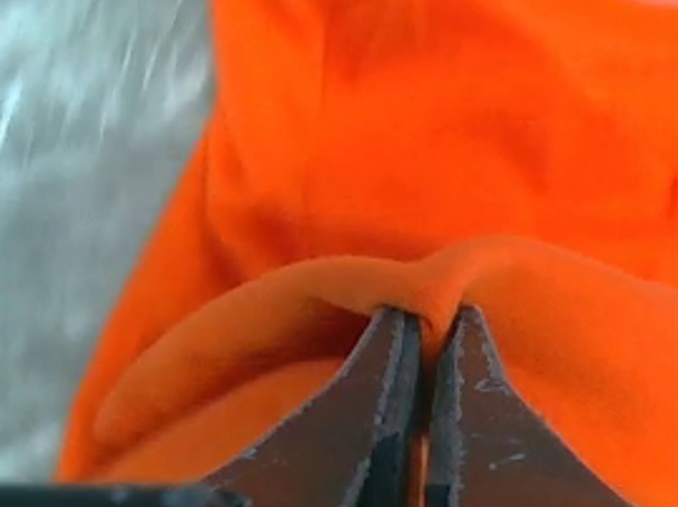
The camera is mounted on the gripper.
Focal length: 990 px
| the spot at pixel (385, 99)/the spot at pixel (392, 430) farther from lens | the spot at pixel (385, 99) |
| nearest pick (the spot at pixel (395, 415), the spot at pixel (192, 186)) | the spot at pixel (395, 415) |
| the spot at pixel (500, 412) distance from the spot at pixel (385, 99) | 0.215m |
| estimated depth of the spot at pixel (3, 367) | 0.281m |
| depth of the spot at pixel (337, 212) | 0.303m |
